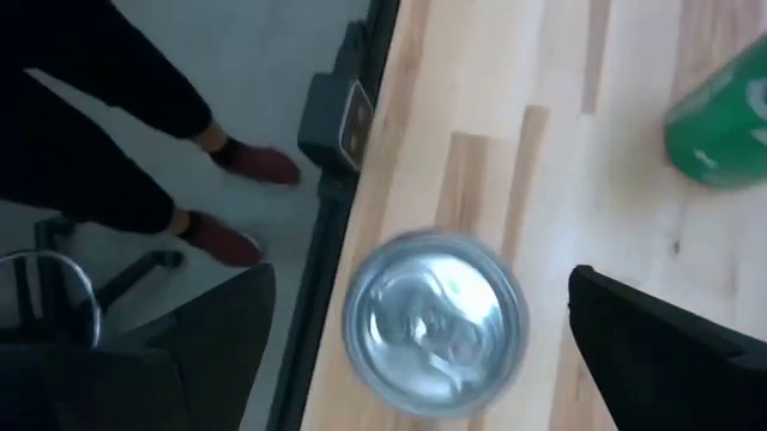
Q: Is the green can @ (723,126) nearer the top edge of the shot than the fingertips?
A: Yes
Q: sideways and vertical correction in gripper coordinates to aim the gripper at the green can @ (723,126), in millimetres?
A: Right by 162 mm / up by 32 mm
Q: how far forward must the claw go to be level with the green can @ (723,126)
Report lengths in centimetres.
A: ~11 cm
